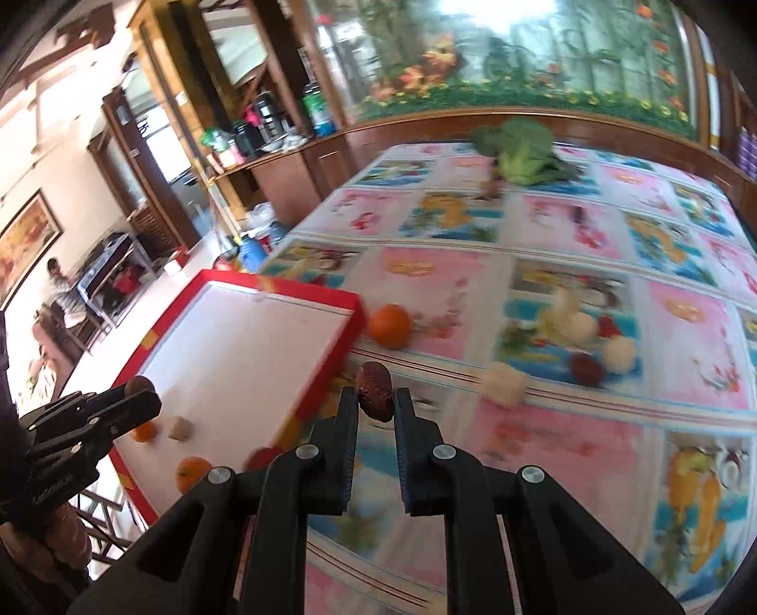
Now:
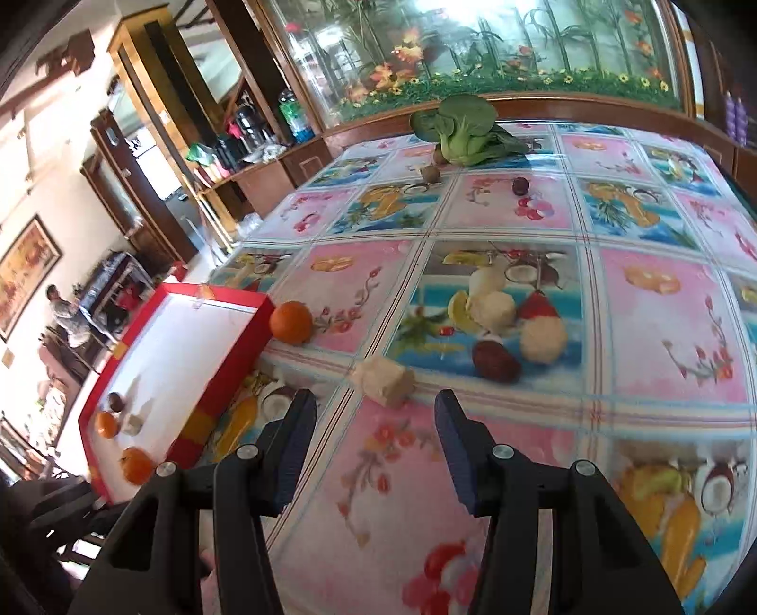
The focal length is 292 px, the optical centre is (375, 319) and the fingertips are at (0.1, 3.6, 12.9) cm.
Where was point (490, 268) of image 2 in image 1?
[567, 290]
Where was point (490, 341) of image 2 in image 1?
[583, 354]
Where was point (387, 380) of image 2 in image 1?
[514, 384]
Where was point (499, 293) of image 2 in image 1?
[582, 313]
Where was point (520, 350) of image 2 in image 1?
[602, 362]
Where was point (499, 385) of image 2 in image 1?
[589, 389]
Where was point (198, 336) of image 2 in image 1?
[260, 332]
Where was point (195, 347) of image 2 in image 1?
[258, 344]
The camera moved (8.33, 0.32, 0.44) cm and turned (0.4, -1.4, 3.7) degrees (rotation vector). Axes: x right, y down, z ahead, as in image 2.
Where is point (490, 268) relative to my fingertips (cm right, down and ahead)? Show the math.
In image 1: (567, 290)
Lens distortion: too large to triangulate
Depth by eye ≈ 20.5 cm
Right of the camera ≈ 8.7 cm
Down from the camera ≈ -3.9 cm
Offset = (right, down, depth) - fingertips = (8.7, -3.9, 20.5) - (0.1, 3.6, 12.9) = (8.6, -7.5, 7.6) cm
If I closed now, would that point be between the fingertips? no
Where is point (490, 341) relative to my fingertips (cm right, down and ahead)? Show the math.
In image 1: (583, 354)
Lens distortion: too large to triangulate
Depth by eye ≈ 15.1 cm
Right of the camera ≈ 6.3 cm
Down from the camera ≈ 1.2 cm
Offset = (right, down, depth) - fingertips = (6.3, 1.2, 15.1) - (0.1, 3.6, 12.9) = (6.2, -2.4, 2.2) cm
If I closed now, would that point be between the fingertips? no
